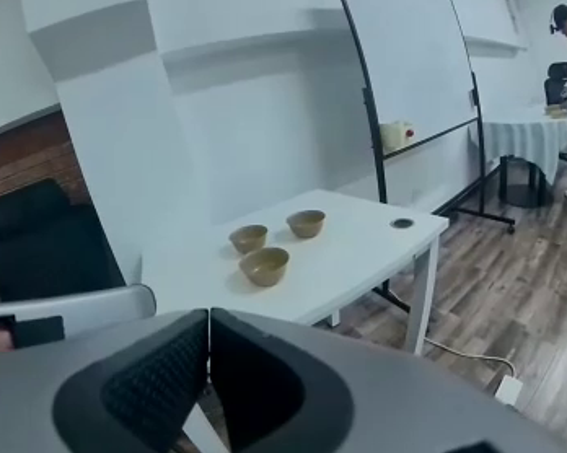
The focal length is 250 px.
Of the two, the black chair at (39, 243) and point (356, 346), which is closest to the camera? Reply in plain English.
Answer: Of the black chair at (39, 243) and point (356, 346), the lower depth value goes to point (356, 346).
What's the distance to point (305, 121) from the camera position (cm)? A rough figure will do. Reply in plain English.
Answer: Point (305, 121) appears at a camera distance of 123 cm.
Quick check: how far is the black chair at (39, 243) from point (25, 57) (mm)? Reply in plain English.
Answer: The straight-line distance between the black chair at (39, 243) and point (25, 57) is 754 mm.
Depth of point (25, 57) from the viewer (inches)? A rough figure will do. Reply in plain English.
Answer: The camera sees point (25, 57) at a depth of 18 in.
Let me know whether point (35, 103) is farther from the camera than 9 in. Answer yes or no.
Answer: Yes
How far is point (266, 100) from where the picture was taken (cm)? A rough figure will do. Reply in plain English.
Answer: Measured from the camera, point (266, 100) is 110 cm away.
